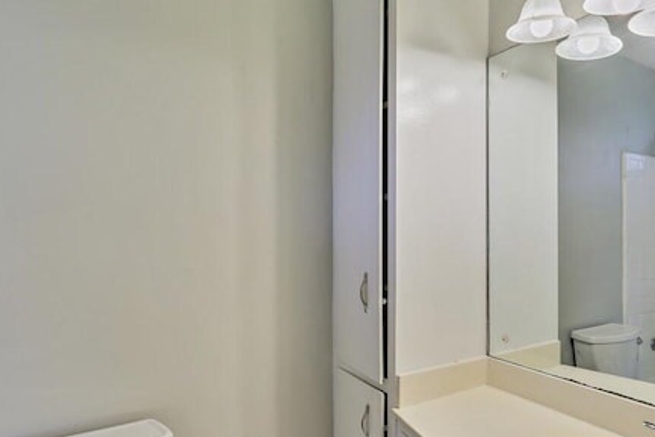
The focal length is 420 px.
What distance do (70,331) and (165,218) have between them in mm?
428

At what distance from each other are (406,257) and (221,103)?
2.77ft

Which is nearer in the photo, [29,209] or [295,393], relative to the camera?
[29,209]

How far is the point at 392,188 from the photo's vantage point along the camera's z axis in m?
1.33

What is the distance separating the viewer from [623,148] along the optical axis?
1.23 m

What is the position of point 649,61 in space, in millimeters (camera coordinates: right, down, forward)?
(931, -454, 1141)

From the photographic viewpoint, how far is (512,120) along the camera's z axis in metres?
1.49

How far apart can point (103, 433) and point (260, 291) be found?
0.63 m

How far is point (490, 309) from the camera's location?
1.47 metres

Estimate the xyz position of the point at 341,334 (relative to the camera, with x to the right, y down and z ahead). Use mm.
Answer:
(61, 450, 1618)

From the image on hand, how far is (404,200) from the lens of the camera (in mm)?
1331

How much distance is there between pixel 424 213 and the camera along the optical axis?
1.37 metres

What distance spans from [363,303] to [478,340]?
45 cm

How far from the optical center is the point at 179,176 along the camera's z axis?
58.9 inches

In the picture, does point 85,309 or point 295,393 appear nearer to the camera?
point 85,309

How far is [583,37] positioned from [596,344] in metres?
0.95

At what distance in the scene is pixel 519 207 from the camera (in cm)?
147

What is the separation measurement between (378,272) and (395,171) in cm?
33

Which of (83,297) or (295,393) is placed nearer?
(83,297)

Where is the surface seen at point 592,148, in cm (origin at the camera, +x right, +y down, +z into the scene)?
(89, -23, 133)

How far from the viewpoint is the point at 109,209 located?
141cm
